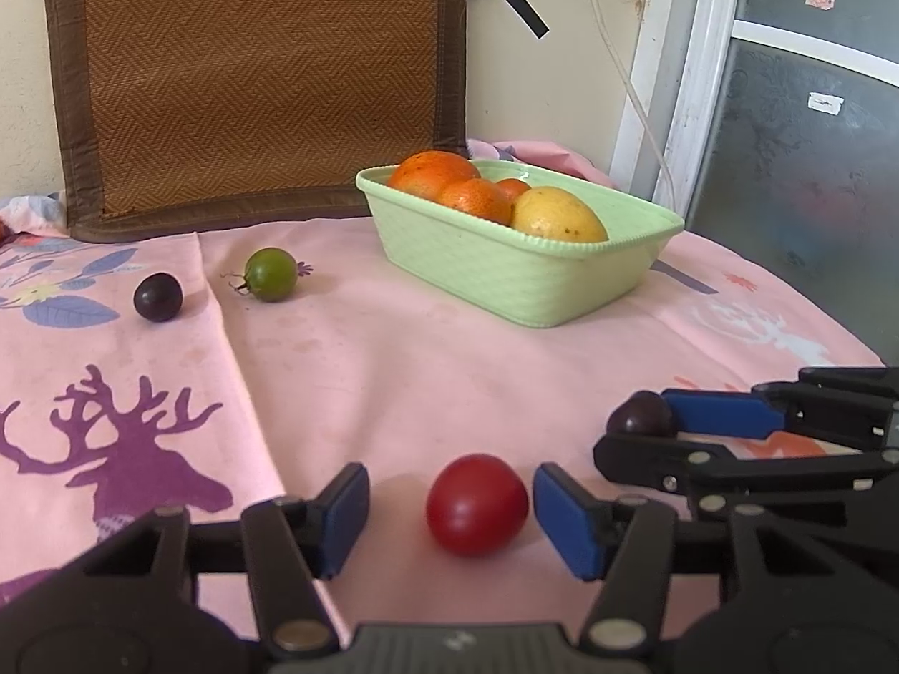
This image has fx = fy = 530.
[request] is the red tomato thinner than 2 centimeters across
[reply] No.
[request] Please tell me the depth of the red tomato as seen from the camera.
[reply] 14.4 centimeters.
